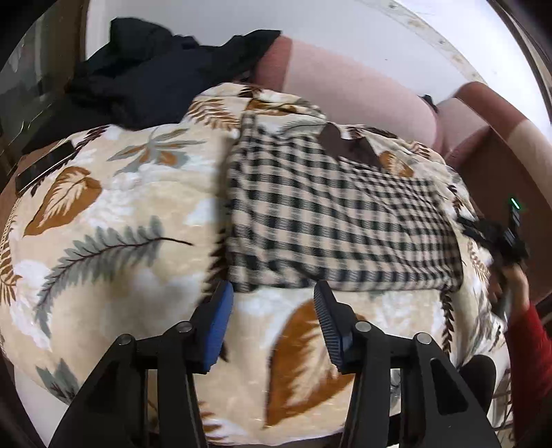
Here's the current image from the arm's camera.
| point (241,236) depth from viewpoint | 0.211 metres |
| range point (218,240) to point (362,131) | 0.598 metres |
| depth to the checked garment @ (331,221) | 0.262 metres |
